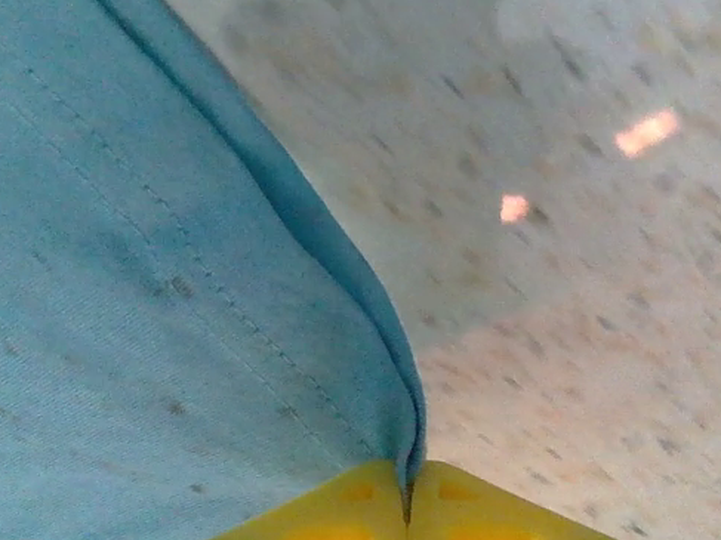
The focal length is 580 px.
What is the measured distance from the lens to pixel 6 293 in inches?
3.97

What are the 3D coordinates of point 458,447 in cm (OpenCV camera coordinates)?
(2.1, 3.8, 12.1)

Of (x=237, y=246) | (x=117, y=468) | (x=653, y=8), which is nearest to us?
(x=653, y=8)

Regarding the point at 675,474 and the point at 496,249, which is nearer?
the point at 496,249

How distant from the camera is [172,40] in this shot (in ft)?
0.263

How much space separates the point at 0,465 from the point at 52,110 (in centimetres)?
7.9

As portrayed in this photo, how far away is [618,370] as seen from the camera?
10.8 centimetres

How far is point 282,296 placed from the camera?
99mm

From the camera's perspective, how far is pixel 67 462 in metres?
0.121

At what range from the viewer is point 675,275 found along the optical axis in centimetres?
9.6

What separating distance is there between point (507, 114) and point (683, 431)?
0.080 meters

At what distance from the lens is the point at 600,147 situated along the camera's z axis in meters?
0.084

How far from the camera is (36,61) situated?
0.082 metres

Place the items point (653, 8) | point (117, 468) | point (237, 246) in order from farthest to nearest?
1. point (117, 468)
2. point (237, 246)
3. point (653, 8)

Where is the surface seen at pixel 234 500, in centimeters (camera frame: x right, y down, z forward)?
(-2.7, 5.0, 12.5)

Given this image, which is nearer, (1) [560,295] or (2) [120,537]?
(1) [560,295]

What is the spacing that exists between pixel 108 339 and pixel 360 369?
4.4 centimetres

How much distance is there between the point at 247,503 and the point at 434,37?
3.98 inches

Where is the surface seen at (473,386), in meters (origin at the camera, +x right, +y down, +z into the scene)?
(0.022, 0.023, 0.112)

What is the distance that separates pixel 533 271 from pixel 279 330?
0.148ft

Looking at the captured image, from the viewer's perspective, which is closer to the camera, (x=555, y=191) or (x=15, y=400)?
(x=555, y=191)

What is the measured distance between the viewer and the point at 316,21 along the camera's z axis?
0.078 m

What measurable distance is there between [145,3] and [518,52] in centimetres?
5.0
